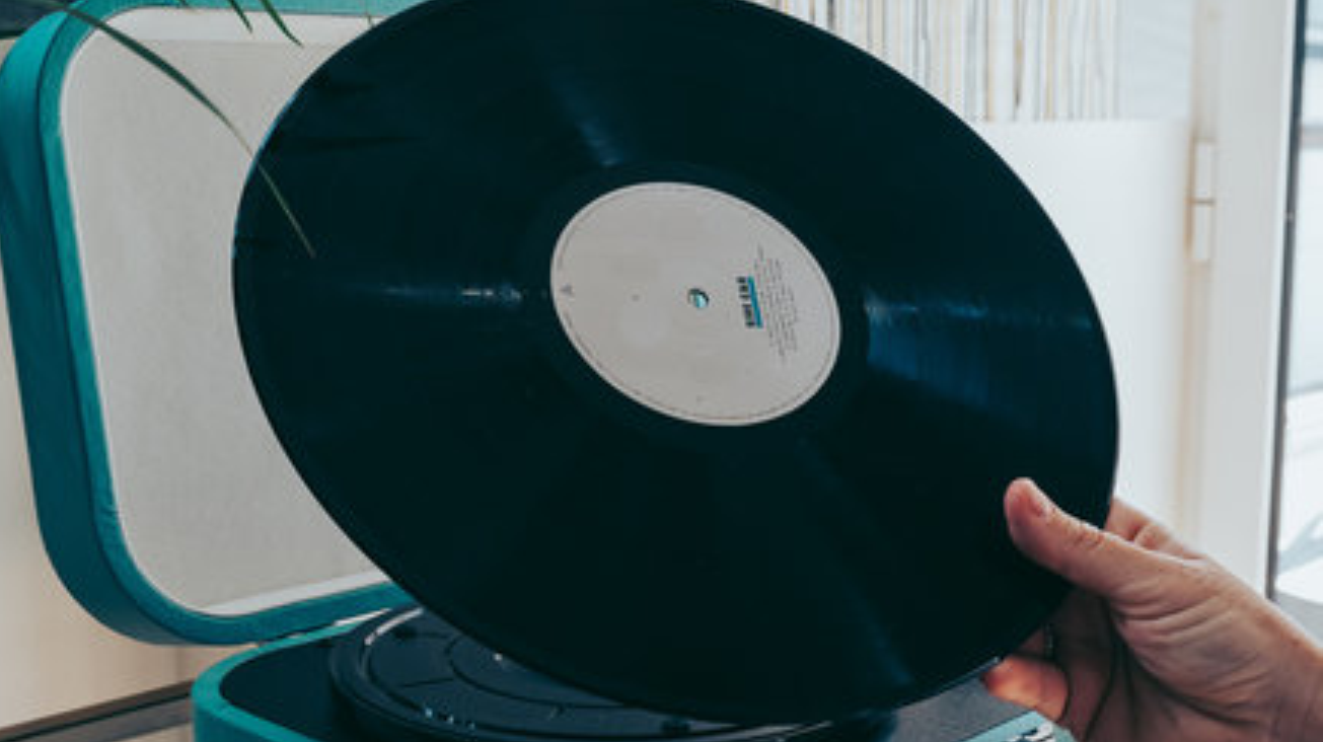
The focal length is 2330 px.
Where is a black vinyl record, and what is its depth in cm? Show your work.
Position in the image: (673, 348)
Opposite edges: (260, 153), (1099, 518)
Apparent span = sqrt((1099 - 260)^2 + (518 - 153)^2) = 915 px
True span: about 29.7 cm
Depth = focal length * true span / apparent span = 2330 * 29.7 / 915 = 75.6 cm
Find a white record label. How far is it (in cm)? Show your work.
Position in the image: (694, 302)
Opposite edges: (558, 238), (831, 369)
Apparent span = sqrt((831 - 558)^2 + (369 - 238)^2) = 303 px
True span: about 10.2 cm
Depth = focal length * true span / apparent span = 2330 * 10.2 / 303 = 78.4 cm
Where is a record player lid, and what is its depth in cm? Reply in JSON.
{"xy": [156, 317], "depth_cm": 88.8}
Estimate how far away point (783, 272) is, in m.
0.801
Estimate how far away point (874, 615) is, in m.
0.730
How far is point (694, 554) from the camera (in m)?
0.714
